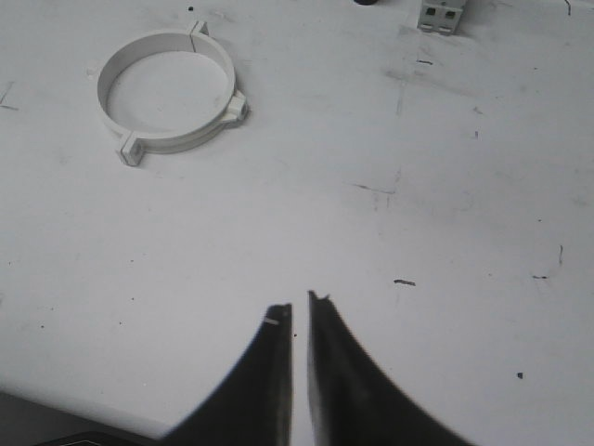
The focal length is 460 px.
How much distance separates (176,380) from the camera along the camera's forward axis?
30.5 cm

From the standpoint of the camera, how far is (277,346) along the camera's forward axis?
0.090 meters

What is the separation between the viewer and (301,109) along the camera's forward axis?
407 mm

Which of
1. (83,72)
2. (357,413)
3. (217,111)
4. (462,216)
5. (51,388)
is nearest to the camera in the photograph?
(357,413)

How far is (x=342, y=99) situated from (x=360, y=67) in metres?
0.042

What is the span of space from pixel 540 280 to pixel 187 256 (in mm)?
260

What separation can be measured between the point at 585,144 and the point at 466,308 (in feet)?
0.610

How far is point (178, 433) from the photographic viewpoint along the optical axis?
64 mm

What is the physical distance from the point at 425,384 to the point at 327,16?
348mm

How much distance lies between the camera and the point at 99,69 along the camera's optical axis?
403 mm

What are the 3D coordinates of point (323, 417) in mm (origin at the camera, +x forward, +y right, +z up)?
(67, 4, -30)

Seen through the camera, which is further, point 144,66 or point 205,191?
point 144,66

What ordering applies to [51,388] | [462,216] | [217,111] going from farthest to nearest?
[217,111] > [462,216] > [51,388]

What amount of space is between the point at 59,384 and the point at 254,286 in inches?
5.59

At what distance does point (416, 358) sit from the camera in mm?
311

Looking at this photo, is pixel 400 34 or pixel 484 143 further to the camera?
pixel 400 34

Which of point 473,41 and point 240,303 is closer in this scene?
point 240,303

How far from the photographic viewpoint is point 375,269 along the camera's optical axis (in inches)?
13.35

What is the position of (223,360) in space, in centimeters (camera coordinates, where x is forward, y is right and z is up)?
(31.1, -4.8, -10.0)

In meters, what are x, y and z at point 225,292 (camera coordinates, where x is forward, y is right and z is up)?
(0.332, -0.050, -0.058)

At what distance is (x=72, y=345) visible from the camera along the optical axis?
12.42 inches

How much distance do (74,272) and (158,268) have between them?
0.199 ft

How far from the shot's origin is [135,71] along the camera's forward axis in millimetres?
428
